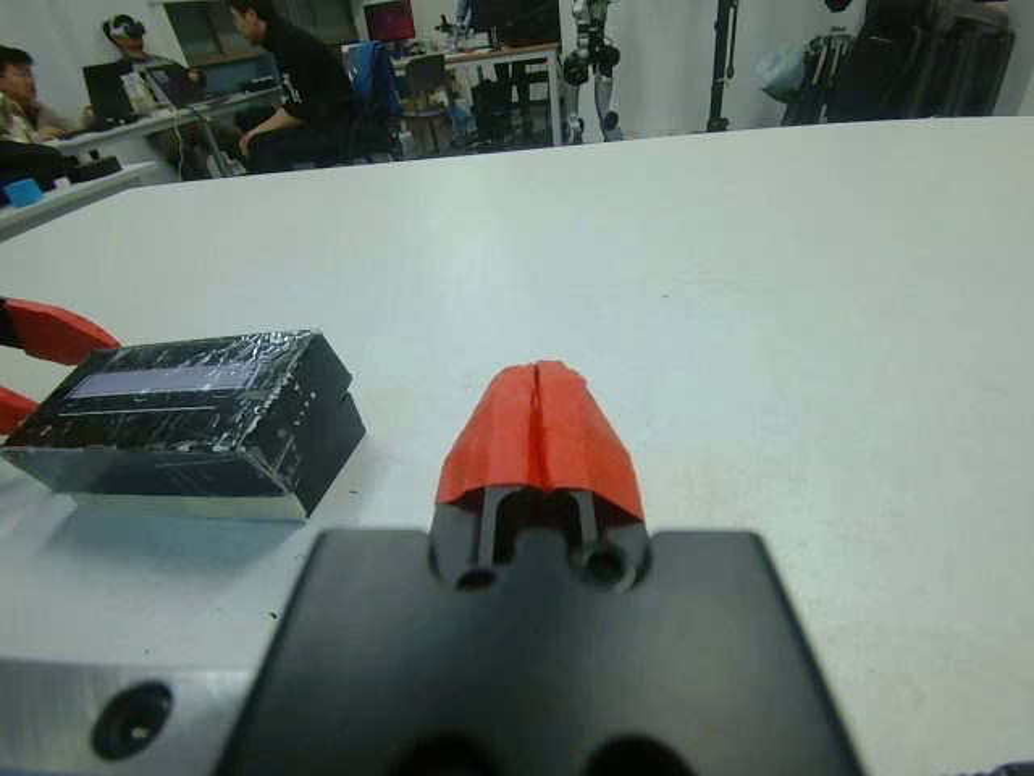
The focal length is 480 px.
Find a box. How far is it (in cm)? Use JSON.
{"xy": [235, 443], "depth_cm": 14.0}
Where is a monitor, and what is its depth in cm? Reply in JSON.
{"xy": [390, 28], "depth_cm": 313.6}
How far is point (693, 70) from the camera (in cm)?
283.1
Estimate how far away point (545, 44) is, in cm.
262.4
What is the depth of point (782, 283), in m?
0.278
